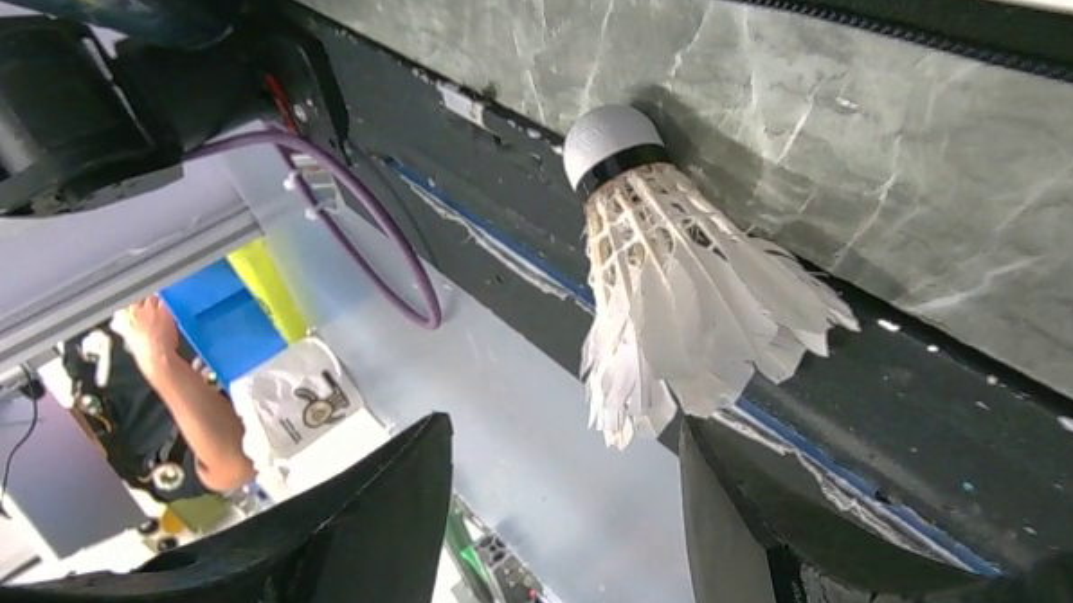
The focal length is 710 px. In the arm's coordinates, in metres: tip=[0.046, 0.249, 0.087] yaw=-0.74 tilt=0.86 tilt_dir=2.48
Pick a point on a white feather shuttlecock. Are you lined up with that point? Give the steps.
White feather shuttlecock: pixel (706, 306)
Going straight down, the gripper lands at: (623, 384)
Gap right in the picture ≈ 0.003 m
Gap up in the picture ≈ 0.015 m
Picture right, in the arm's axes = (cos(yaw), sin(yaw)) = (cos(-0.74), sin(-0.74)) = (0.738, -0.674)
Picture up, in the arm's axes = (-sin(yaw), cos(yaw)) = (0.674, 0.738)
Move = gap right × picture right + gap up × picture up = 0.003 × (0.738, -0.674) + 0.015 × (0.674, 0.738) = (0.012, 0.009) m
Goal = tip + move = (0.046, 0.249) + (0.012, 0.009) = (0.058, 0.258) m
Length of the move = √(0.012² + 0.009²) = 0.015 m
Lined up (within 0.02 m)? 0.015 < 0.02, so yes
